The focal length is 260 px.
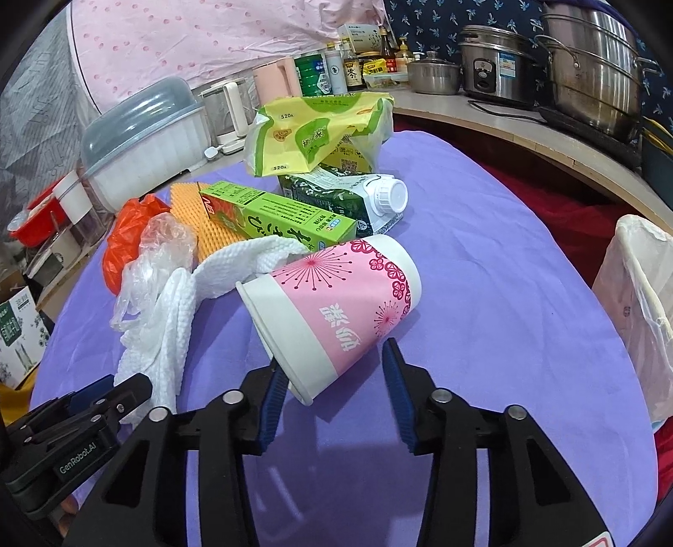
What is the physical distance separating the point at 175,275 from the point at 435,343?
172 mm

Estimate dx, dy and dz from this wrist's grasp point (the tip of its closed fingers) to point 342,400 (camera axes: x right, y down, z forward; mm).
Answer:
(1, 26, 0)

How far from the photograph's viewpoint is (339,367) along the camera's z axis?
108 mm

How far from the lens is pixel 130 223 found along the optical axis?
18.0cm

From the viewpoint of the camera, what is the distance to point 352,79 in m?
0.789

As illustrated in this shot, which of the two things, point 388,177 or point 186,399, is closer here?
point 186,399

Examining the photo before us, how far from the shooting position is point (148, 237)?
0.581 ft

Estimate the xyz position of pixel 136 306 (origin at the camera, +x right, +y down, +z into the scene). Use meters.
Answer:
(-0.145, 0.017, 0.146)

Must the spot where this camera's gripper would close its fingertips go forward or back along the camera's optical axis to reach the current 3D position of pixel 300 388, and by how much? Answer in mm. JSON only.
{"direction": "back", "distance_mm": 32}

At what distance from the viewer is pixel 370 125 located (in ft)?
0.612

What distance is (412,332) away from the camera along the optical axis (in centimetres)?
15.2

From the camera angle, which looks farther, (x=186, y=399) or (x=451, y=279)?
(x=451, y=279)

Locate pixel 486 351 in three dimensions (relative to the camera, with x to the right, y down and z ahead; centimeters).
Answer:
(8.8, 4.1, 13.3)

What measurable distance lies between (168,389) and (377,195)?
0.198 meters

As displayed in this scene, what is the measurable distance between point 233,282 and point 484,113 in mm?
591

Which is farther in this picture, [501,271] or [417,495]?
[501,271]

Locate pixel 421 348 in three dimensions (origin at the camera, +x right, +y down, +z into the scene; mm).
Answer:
(48, 38, 143)

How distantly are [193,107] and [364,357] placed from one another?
2.378 feet

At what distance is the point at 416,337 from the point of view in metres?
0.149

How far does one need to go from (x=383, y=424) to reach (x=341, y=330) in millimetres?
57

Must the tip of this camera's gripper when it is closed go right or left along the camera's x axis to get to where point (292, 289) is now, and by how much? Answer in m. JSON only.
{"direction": "left", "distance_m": 0.021}

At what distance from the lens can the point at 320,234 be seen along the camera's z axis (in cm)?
16.7

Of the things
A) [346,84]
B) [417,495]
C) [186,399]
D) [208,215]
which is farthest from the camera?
[346,84]

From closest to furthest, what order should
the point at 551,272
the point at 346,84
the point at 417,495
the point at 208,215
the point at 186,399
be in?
the point at 417,495, the point at 186,399, the point at 551,272, the point at 208,215, the point at 346,84

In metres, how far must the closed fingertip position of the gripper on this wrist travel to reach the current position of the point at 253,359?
0.058

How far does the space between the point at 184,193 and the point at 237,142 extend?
17.18 inches

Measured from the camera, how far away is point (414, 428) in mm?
67
